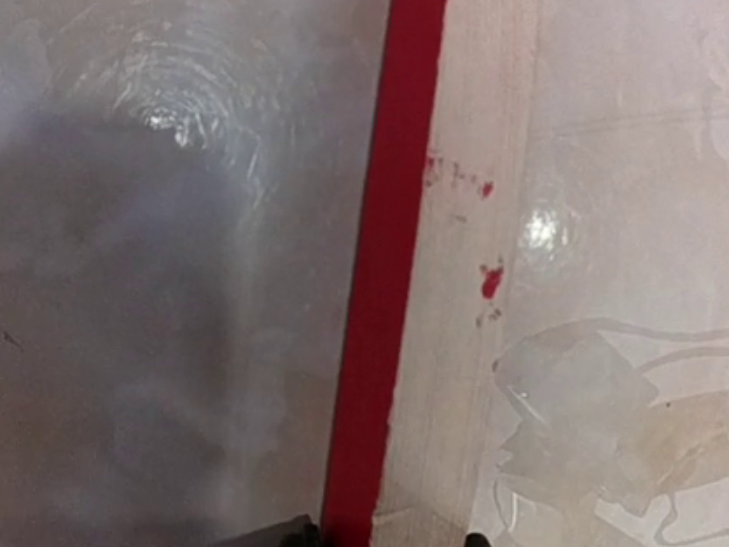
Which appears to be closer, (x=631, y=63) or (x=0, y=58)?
(x=0, y=58)

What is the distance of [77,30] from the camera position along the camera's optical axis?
7.6cm

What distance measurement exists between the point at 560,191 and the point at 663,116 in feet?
0.109

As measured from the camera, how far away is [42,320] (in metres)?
0.079

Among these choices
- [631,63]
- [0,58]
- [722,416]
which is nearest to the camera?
[0,58]

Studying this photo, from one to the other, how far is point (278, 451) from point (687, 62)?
11.5 cm

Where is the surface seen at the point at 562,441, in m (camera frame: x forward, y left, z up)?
(0.117, -0.039, -0.034)

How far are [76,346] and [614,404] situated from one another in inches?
4.04

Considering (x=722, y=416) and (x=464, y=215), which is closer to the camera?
(x=464, y=215)

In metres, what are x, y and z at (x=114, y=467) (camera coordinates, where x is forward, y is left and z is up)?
(0.085, 0.038, -0.029)

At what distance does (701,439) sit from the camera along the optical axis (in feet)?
0.441

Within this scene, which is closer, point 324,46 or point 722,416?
point 324,46

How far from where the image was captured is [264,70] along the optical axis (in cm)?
8.7

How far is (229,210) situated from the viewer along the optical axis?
87 mm

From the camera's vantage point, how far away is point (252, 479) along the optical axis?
93 mm

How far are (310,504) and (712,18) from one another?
13.4 centimetres

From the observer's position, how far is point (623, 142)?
0.112m

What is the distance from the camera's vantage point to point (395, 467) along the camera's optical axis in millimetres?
84

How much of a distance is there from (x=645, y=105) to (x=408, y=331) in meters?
0.071

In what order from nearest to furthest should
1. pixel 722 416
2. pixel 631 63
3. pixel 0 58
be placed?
pixel 0 58 → pixel 631 63 → pixel 722 416

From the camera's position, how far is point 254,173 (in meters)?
0.088

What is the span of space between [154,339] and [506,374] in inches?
2.41

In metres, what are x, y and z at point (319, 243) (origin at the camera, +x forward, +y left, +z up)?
(0.093, 0.007, 0.004)
